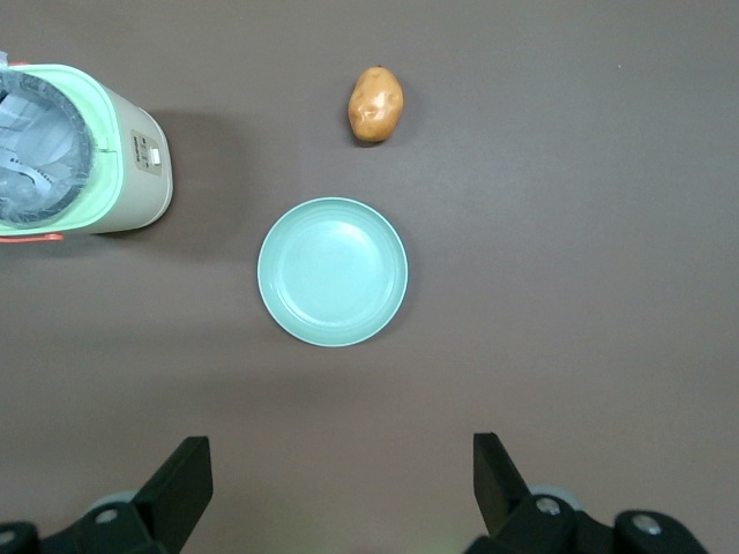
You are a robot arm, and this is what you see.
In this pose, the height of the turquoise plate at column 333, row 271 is 2 centimetres.
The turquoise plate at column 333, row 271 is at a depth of 61 centimetres.
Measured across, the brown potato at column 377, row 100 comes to 7 centimetres.
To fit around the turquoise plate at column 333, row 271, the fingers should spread 20 centimetres.
